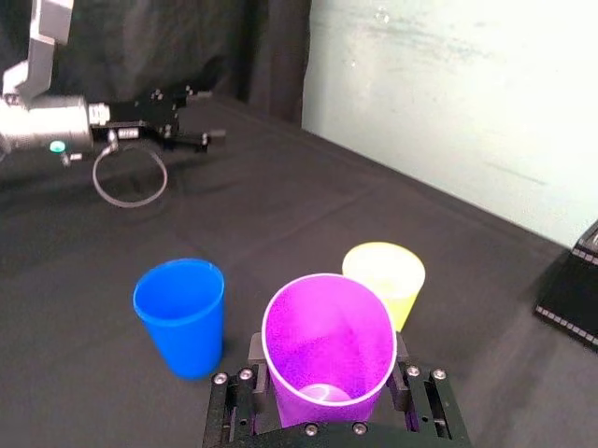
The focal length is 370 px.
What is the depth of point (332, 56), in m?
0.96
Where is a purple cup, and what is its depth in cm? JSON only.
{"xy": [327, 346], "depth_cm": 19.4}
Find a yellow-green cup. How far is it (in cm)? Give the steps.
Pixel: (385, 278)
Opposite edges: (360, 245), (415, 301)
Size in the image = √((415 - 360)² + (301 - 245)²) = 78 px
Physical size ≈ 6.5 cm
Depth = focal length × physical size / size in the image = 370 × 6.5 / 78 = 30.8 cm
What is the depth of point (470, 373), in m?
0.31
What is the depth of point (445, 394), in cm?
14.5
